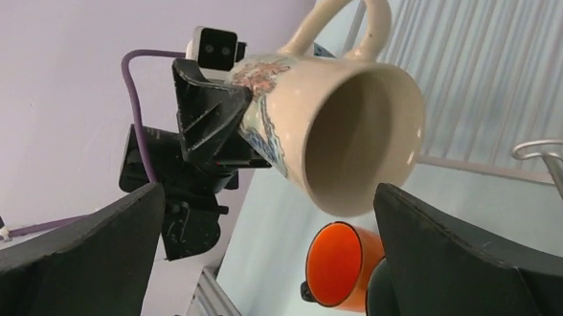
How much do the fingers need to go left or right to get in line with the cup at (335, 123)?
a. right: 4.7 cm b. left: 4.7 cm
Answer: a
How far forward of the tool tip is the cup at (335, 123), along the tool axis?
a. 10.5 cm b. 21.4 cm c. 43.5 cm d. 5.2 cm
Answer: a
